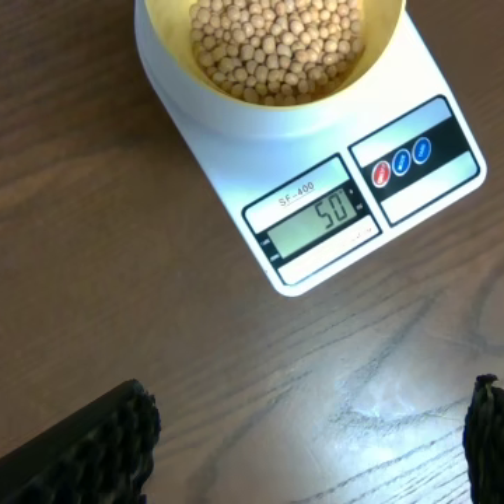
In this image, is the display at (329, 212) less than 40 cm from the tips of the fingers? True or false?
true
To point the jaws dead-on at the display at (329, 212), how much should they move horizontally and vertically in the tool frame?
right: 0.9 cm and down: 2.5 cm
